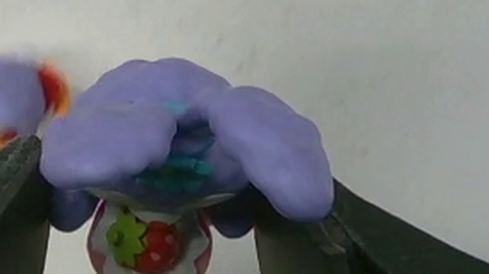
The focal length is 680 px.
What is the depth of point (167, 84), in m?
0.114
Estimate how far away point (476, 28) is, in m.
0.335
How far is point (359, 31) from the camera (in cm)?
33.9
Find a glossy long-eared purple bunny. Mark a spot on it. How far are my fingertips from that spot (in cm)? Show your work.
Where the fingertips would meet: pixel (141, 127), depth ≈ 14.9 cm
Glossy long-eared purple bunny: pixel (160, 139), depth ≈ 10.4 cm
Forward = object depth - fingertip depth = 10.4 - 14.9 = -4.5 cm
Right of the fingertips ≈ 0.4 cm
Down from the fingertips ≈ -0.4 cm
Distance = sqrt(forward^2 + right^2 + down^2) = sqrt((-4.5)^2 + 0.4^2 + (-0.4)^2) = 4.5 cm
